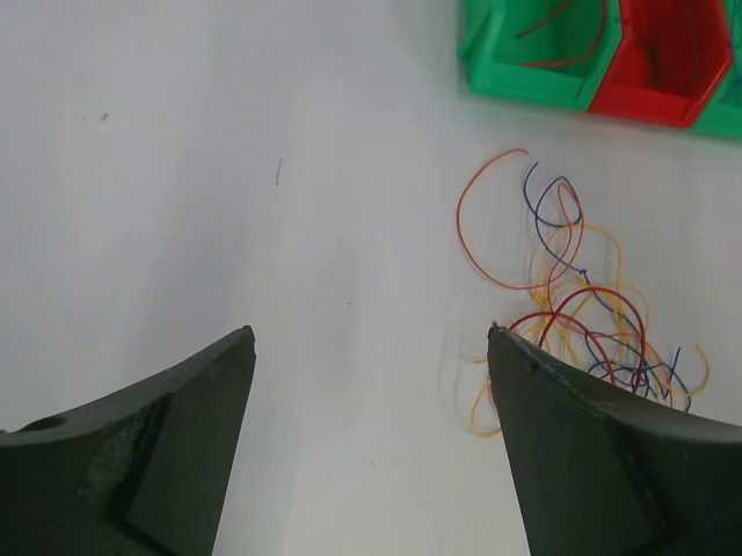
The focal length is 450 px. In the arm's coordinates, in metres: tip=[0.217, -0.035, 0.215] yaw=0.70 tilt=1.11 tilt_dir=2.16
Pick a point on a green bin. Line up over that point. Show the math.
Green bin: pixel (581, 80)
Where the gripper would land: (314, 361)
Gap right in the image: about 0.235 m
Gap up in the image: about 0.252 m
Image right, in the arm's axes = (cos(yaw), sin(yaw)) = (cos(0.70), sin(0.70)) = (0.765, 0.644)
Image up, in the arm's axes = (-sin(yaw), cos(yaw)) = (-0.644, 0.765)
Move = gap right * image right + gap up * image up = 0.235 * (0.765, 0.644) + 0.252 * (-0.644, 0.765) = (0.017, 0.344) m
Target = tip + move = (0.217, -0.035) + (0.017, 0.344) = (0.234, 0.309) m
Length of the move = sqrt(0.017^2 + 0.344^2) = 0.344 m
Lined up to begin with (within 0.02 m)? 0.344 >= 0.02, so no
